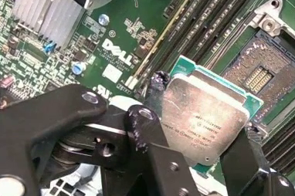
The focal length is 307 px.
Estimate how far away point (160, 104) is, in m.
0.14
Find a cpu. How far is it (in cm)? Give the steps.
Pixel: (198, 126)
Edges: (163, 95), (235, 138)
Apparent size = √((235 - 163)² + (138 - 95)²) = 84 px
True size ≈ 4.0 cm
Depth = focal length × true size / apparent size = 307 × 4.0 / 84 = 14.6 cm
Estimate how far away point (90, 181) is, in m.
0.32
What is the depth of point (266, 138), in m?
0.26
